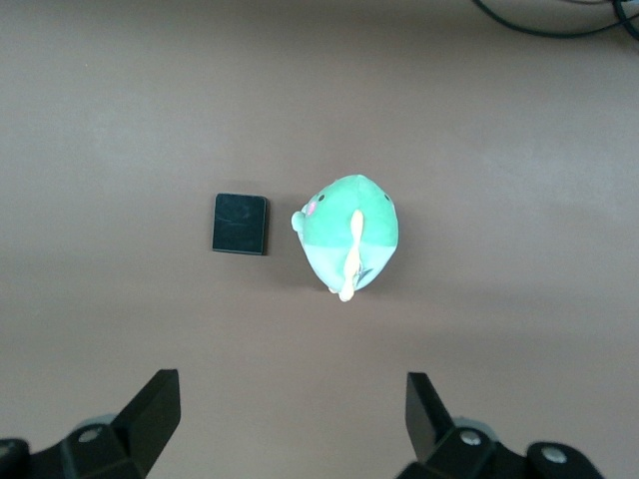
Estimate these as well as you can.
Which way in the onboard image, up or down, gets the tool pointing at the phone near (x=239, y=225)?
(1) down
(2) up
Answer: 2
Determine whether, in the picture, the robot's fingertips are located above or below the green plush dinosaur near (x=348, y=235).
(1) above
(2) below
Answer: 2
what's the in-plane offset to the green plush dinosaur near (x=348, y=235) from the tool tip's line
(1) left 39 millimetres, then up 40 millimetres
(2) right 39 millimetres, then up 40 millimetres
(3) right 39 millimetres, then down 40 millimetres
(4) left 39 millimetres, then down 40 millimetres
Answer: 2
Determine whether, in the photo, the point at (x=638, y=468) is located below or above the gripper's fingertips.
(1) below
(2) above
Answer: 1
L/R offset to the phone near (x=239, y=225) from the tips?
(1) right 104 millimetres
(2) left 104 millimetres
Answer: 2
